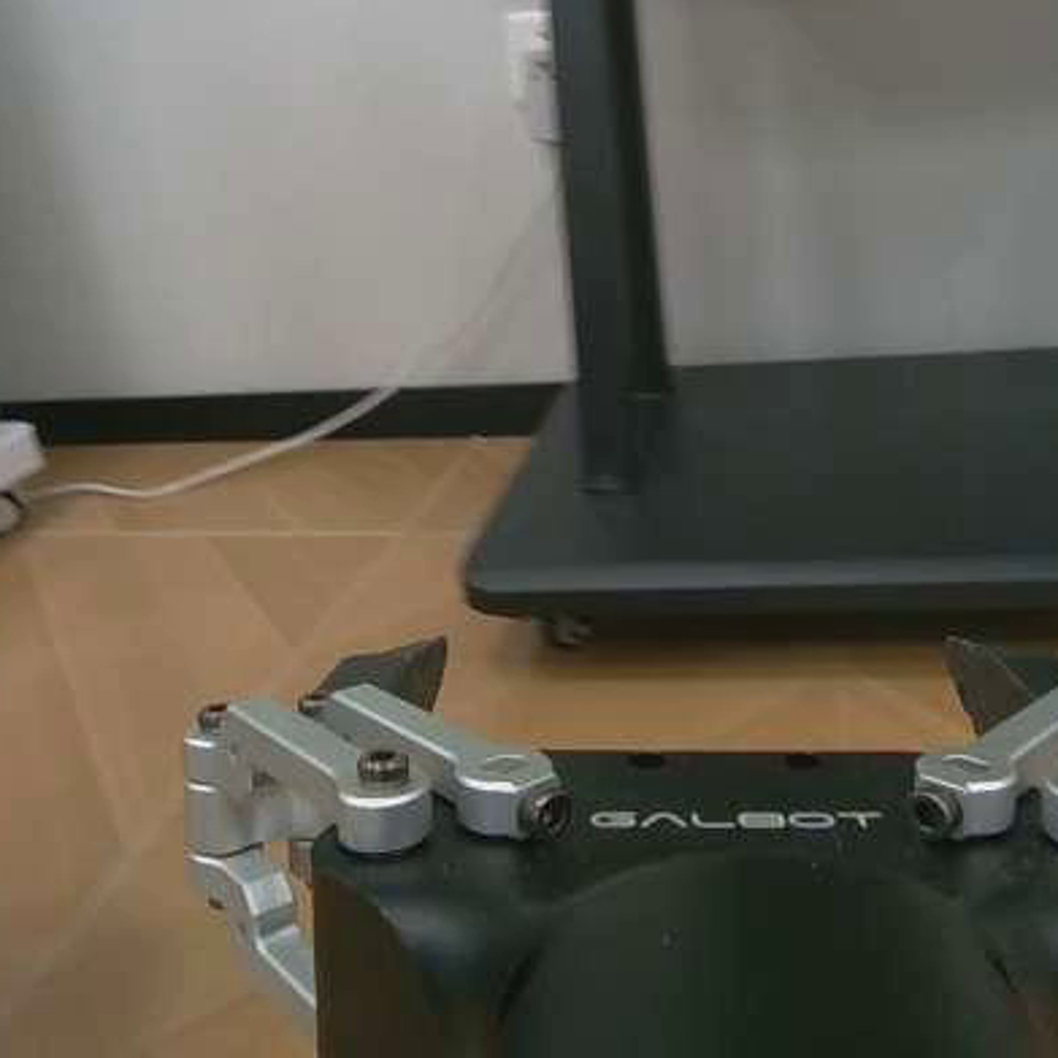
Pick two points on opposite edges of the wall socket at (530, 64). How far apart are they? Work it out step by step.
Real size ≈ 11.5 cm
Opposite edges: (527, 11), (535, 138)
Size in the image = sqrt((535 - 527)^2 + (138 - 11)^2) = 127 px
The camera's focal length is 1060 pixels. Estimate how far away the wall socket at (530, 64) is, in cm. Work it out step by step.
Distance from the camera = focal length * real size / size in the image = 1060 * 11.5 / 127 = 96.0 cm
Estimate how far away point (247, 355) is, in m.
1.181
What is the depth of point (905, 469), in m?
0.774
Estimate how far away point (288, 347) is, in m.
1.169
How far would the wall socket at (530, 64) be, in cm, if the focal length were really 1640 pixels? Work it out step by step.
Distance from the camera = focal length * real size / size in the image = 1640 * 11.5 / 127 = 148.5 cm
